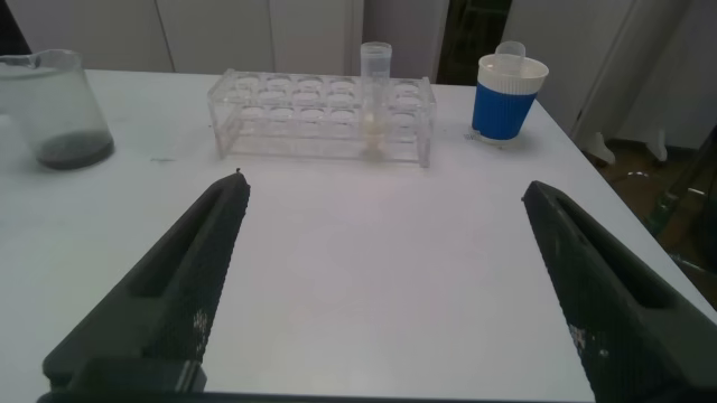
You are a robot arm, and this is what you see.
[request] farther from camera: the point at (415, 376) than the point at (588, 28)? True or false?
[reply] False.
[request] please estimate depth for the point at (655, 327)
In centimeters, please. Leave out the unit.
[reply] 7
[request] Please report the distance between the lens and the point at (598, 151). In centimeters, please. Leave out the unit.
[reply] 169
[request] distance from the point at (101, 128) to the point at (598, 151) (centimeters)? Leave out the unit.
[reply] 193
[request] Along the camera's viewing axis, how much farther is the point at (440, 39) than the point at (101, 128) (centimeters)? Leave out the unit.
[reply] 77
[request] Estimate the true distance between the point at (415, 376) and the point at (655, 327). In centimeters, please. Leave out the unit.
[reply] 19
